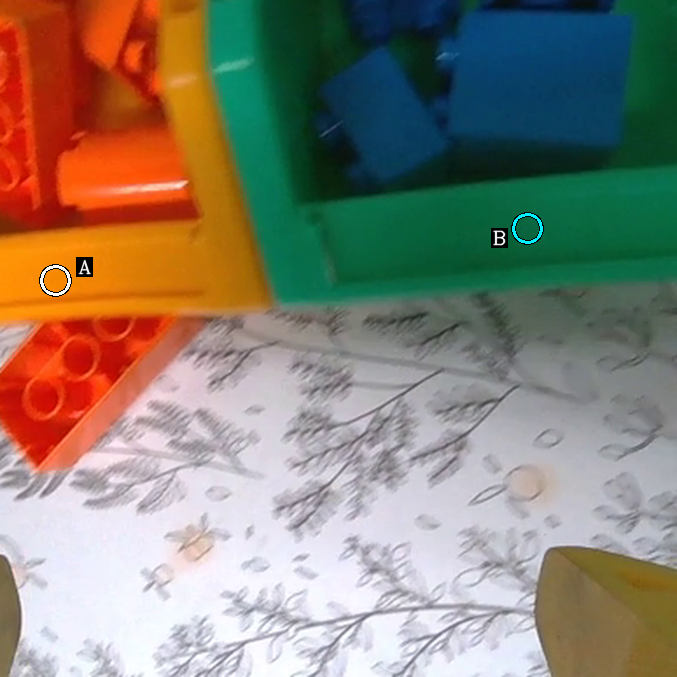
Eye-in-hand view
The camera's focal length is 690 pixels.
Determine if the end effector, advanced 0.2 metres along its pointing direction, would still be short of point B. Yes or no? No
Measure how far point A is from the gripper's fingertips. 0.115 metres
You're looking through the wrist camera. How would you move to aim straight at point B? 0.056 metres to the right and 0.028 metres up
